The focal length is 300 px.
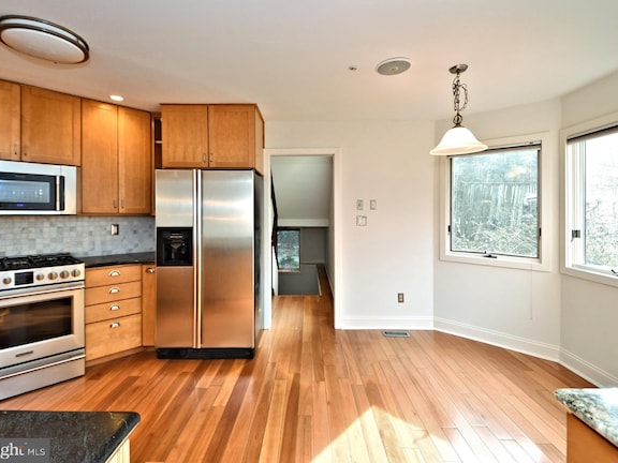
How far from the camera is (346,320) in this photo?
3675 millimetres

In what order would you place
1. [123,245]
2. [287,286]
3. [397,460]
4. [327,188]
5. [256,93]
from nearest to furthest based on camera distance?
[397,460]
[256,93]
[123,245]
[327,188]
[287,286]

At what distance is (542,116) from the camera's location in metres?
2.84

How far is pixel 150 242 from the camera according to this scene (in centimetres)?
357

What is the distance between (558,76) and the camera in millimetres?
2360

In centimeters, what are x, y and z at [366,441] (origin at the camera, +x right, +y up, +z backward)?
(35, -127, -182)

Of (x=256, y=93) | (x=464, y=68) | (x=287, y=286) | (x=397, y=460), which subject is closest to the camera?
(x=397, y=460)

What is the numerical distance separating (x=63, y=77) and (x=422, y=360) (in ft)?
12.9

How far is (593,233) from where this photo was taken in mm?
2536

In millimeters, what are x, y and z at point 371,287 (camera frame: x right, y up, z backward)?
(768, -687, -3653)

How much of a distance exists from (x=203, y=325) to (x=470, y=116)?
11.7 ft

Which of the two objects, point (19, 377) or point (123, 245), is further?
point (123, 245)

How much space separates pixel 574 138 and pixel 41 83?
15.1 ft

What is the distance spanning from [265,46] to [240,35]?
177 mm

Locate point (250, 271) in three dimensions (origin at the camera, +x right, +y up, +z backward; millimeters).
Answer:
(-558, -387, -2912)

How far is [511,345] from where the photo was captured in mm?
3035

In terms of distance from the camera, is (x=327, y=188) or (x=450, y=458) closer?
(x=450, y=458)

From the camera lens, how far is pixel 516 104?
2946 mm

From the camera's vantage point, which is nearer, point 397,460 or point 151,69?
point 397,460

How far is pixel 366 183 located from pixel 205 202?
6.10ft

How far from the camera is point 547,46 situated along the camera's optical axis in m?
1.96

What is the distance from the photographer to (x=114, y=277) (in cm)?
284

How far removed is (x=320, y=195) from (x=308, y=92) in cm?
334
